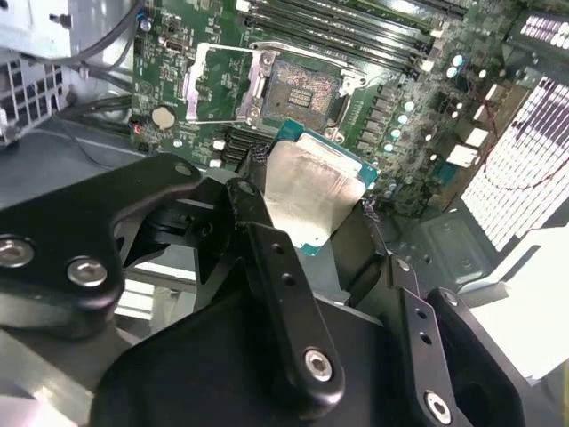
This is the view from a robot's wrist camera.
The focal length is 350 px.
Input: which is deeper the spot at pixel <286, 250> or the cpu cover at <218, 84>
Output: cpu cover at <218, 84>
Input: camera to the round coin battery at <162, 116> distance pls
[cm] Digits only.
Output: 31.5
Input: Compared with the spot at pixel <242, 79>, is the spot at pixel <426, 174> farther from the camera?
Output: Yes.
Input: Does the spot at pixel <356, 22> lie beyond 18 cm of the camera?
Output: Yes.
Input: Quick check: how far is the cpu cover at <218, 84> from the round coin battery at <162, 116>? [cm] Digits only.
Output: 5.8
Input: Along the viewing direction, how far away is the spot at pixel <412, 184>? [cm] Digits only.
Output: 35.6
